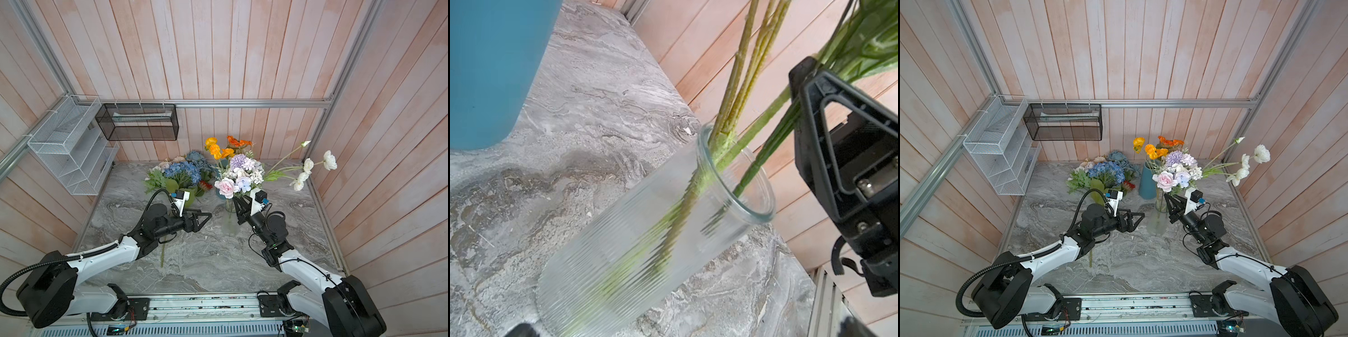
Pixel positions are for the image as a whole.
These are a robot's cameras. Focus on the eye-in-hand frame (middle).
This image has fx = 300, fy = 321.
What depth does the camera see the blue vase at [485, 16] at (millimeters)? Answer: Looks like 208 millimeters.
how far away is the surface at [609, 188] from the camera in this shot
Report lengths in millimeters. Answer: Close to 389 millimeters.
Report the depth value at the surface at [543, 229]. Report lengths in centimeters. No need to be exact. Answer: 30 centimeters or so.
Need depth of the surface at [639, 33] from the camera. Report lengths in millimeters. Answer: It's about 785 millimeters away.
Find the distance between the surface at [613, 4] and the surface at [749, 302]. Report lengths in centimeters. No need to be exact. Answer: Approximately 67 centimeters.
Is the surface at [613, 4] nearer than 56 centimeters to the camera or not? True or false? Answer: False
